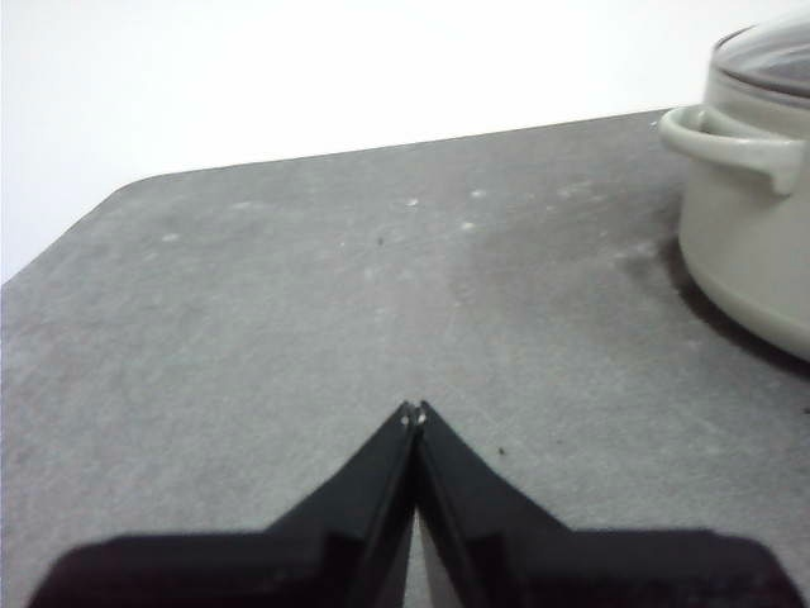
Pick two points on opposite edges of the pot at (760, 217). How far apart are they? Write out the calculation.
Real size ≈ 16.6 cm
Edge pixels: (733, 33), (733, 319)
Size in the image = 319 - 33 = 286 px
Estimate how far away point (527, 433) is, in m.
0.28
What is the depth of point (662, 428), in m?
0.28
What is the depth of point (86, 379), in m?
0.38
